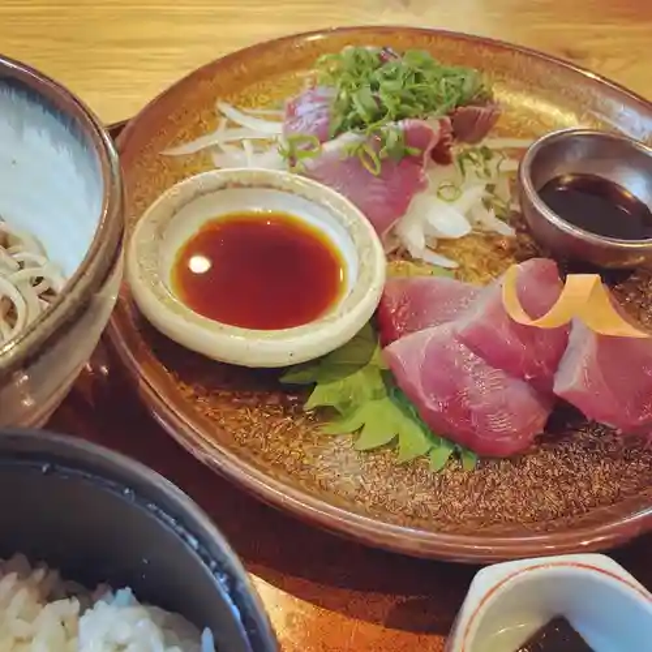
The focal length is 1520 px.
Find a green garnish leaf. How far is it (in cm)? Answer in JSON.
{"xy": [369, 404], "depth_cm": 51.8}
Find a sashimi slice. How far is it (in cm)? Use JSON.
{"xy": [466, 394], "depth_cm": 51.2}
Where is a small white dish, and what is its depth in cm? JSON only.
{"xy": [252, 197], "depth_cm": 56.7}
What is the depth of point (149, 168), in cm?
58.7
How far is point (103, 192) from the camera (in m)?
0.44
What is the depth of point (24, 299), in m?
0.46
